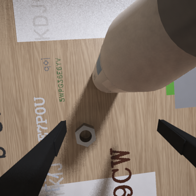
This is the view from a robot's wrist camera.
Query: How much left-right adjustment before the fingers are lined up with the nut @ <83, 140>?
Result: 3.0 cm to the left.
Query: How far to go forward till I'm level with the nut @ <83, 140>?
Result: 4.2 cm.
